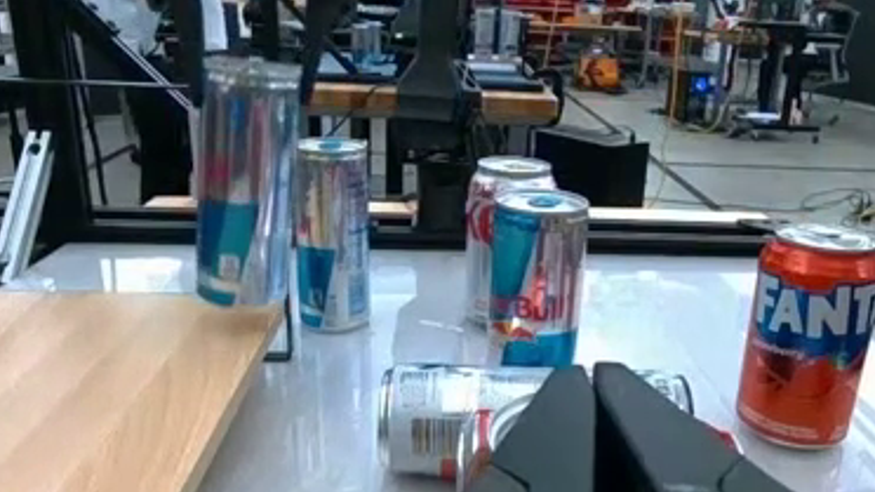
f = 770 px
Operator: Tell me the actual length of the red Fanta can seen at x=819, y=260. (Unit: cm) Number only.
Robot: 12.4
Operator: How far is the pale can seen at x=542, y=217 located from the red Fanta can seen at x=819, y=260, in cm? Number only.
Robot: 15.0
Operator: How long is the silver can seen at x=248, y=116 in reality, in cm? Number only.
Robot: 13.9
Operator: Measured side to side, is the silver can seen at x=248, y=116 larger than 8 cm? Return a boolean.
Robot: False
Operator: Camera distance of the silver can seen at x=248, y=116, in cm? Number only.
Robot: 41.4
